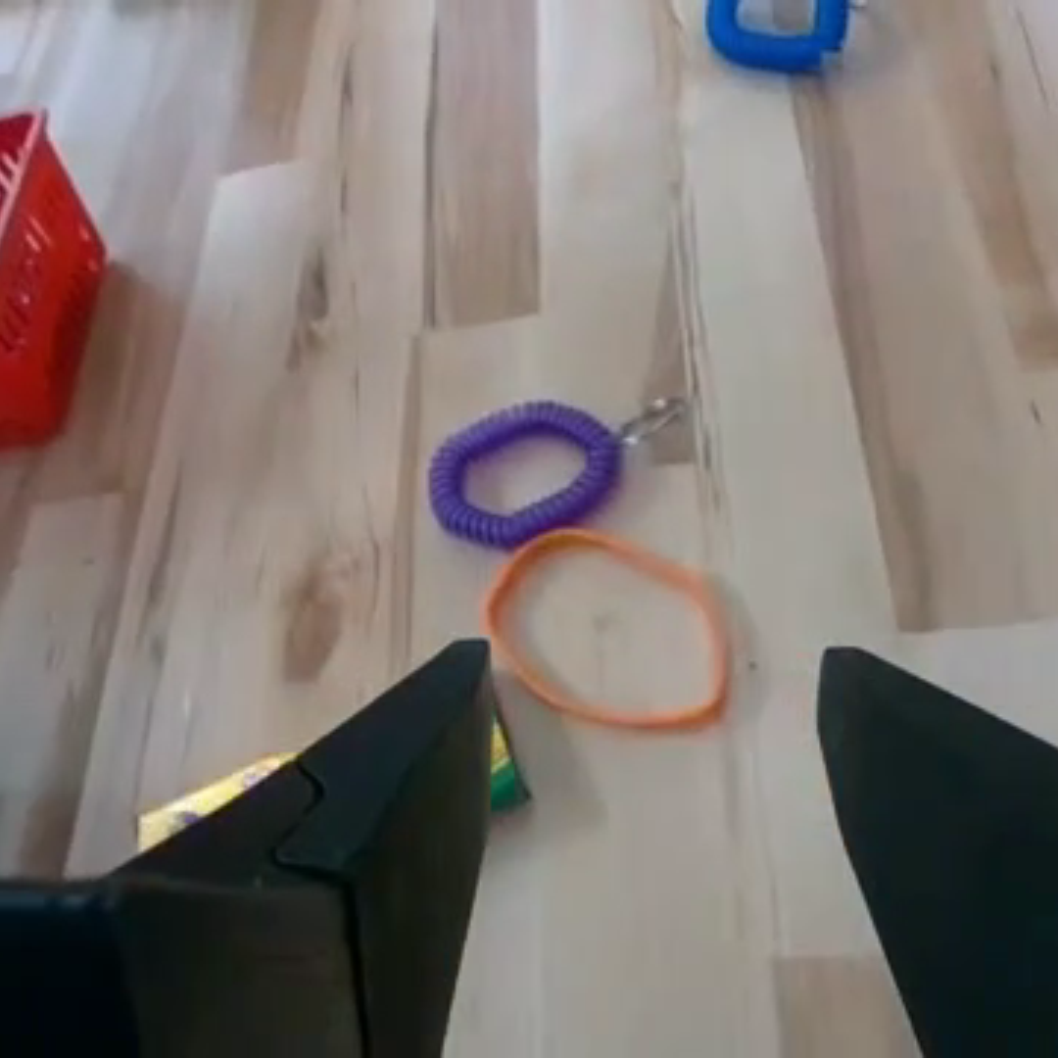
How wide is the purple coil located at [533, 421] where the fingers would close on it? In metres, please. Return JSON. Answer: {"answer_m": 0.055}
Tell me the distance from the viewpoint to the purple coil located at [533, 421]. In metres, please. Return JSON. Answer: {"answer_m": 0.278}
